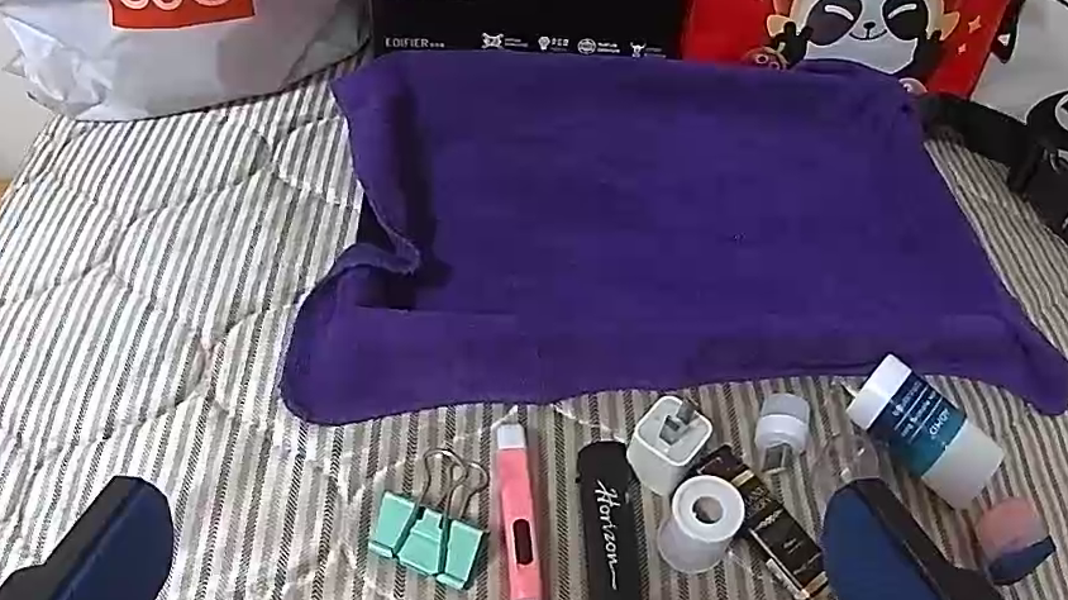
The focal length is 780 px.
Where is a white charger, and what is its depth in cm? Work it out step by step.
Location: (672, 434)
Edge pixels: (638, 476), (697, 408)
Size in pixels = sqrt((697 - 638)^2 + (476 - 408)^2) = 90 px
Actual size: about 3.7 cm
Depth = focal length * actual size / size in pixels = 780 * 3.7 / 90 = 32.1 cm
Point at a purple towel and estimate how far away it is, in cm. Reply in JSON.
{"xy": [666, 232], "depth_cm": 40.8}
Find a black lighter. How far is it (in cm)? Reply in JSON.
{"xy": [611, 542], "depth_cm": 28.4}
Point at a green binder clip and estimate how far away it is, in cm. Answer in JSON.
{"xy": [432, 529], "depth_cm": 28.2}
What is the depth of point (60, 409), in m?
0.321
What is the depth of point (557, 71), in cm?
46.0
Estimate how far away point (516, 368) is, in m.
0.328
